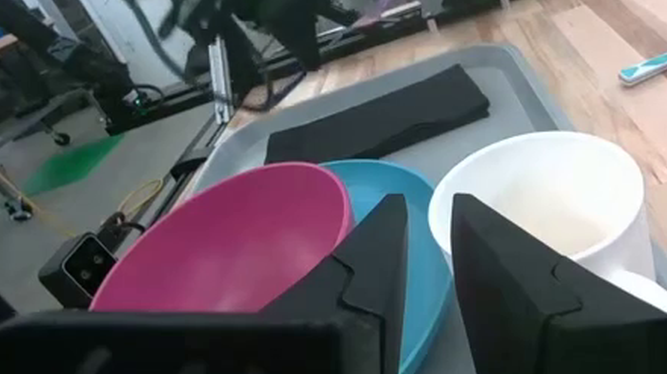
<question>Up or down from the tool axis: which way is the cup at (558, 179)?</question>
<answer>Move the gripper down.</answer>
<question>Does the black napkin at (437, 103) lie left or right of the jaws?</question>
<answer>Looks like right.</answer>
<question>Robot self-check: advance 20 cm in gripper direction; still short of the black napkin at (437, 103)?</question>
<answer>Yes.</answer>
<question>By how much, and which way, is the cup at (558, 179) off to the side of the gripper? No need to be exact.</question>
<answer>From here, 8 cm right.</answer>
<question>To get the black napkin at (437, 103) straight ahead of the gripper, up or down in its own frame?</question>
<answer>It's down in the gripper's frame.</answer>
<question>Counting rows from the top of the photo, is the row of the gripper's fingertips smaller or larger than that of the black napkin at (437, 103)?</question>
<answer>The row number is larger for the gripper's fingertips.</answer>
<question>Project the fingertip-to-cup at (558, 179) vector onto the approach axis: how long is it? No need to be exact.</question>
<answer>It's 12 cm.</answer>
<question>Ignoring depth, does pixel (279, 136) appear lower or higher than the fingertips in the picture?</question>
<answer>Pixel (279, 136) is higher in the picture.</answer>
